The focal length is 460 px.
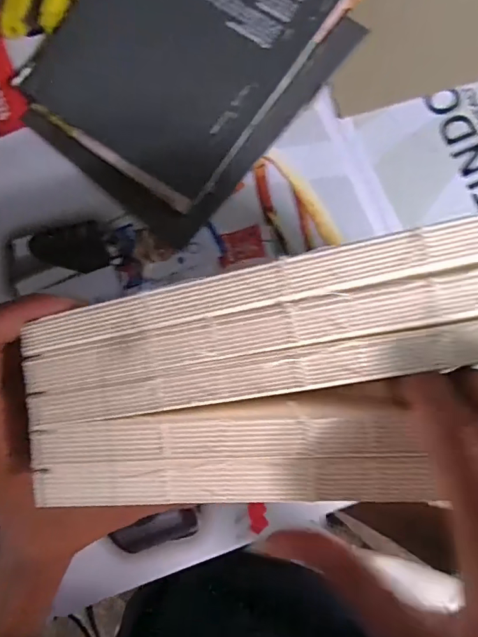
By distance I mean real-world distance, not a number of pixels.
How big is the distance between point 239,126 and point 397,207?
12.6cm

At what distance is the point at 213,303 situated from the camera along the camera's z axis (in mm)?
174

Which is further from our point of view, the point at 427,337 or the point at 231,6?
the point at 231,6

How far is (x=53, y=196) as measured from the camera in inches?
13.48

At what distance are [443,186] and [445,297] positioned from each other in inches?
8.36

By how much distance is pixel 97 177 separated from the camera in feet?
1.125

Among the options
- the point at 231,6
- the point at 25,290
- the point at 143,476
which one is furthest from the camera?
the point at 231,6

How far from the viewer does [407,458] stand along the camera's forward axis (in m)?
0.165

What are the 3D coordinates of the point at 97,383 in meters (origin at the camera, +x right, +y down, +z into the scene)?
(-0.053, 0.024, 0.166)

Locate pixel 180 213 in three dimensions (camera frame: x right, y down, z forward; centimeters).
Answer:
(-4.3, -7.4, 33.6)

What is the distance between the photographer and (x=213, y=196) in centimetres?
33.8

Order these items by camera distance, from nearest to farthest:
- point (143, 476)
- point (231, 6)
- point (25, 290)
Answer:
point (143, 476), point (25, 290), point (231, 6)

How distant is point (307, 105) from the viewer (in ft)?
1.171

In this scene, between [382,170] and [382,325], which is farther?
[382,170]

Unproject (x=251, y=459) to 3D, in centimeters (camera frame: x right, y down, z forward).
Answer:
(0.4, 5.1, 16.4)

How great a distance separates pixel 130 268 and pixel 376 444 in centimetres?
22.4

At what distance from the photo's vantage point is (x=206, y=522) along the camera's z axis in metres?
0.304

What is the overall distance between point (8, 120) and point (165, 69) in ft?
0.411

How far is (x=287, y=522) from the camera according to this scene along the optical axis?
307 mm

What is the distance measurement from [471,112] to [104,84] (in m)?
0.267

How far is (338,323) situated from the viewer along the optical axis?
173mm

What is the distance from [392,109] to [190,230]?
17.2 cm
